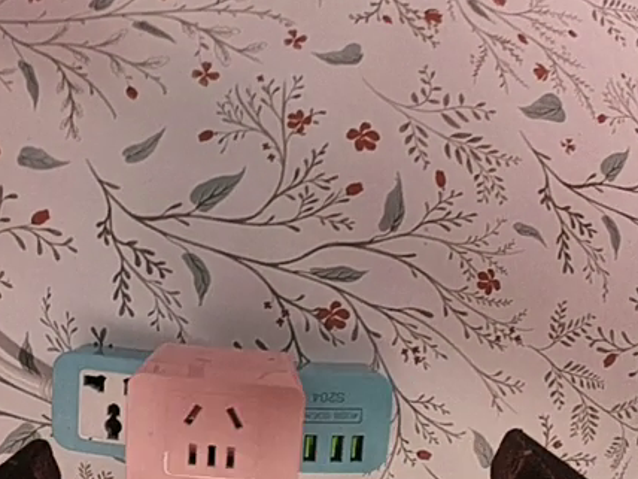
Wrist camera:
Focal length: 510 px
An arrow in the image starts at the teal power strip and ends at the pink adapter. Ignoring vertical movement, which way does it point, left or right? left
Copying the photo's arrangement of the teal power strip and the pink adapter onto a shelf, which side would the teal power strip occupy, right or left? right
